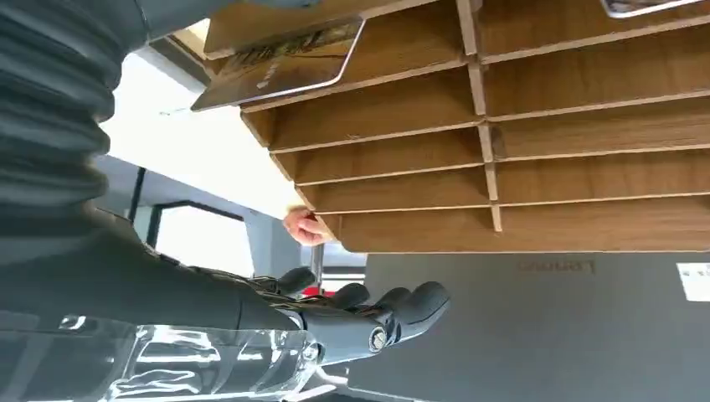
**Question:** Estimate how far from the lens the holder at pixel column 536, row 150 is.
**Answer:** 142 mm

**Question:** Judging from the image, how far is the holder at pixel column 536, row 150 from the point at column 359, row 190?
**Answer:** 90 mm

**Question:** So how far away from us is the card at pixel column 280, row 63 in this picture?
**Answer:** 112 mm

